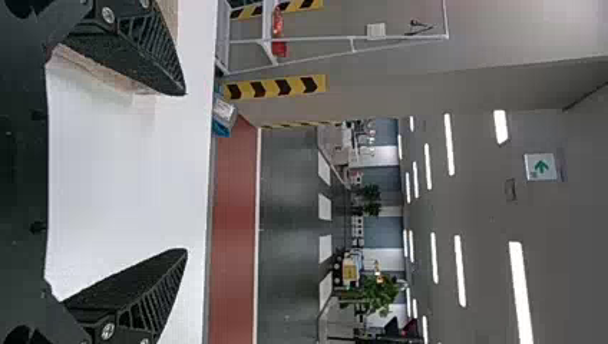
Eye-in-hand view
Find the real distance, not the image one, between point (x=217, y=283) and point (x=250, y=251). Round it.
0.6m

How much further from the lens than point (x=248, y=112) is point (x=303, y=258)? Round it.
Approximately 2.4m.

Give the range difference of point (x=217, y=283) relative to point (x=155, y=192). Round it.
Point (x=217, y=283) is 1.9m farther back.

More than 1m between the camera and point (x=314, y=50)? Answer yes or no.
yes

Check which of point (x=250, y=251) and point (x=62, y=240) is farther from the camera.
Point (x=250, y=251) is farther.

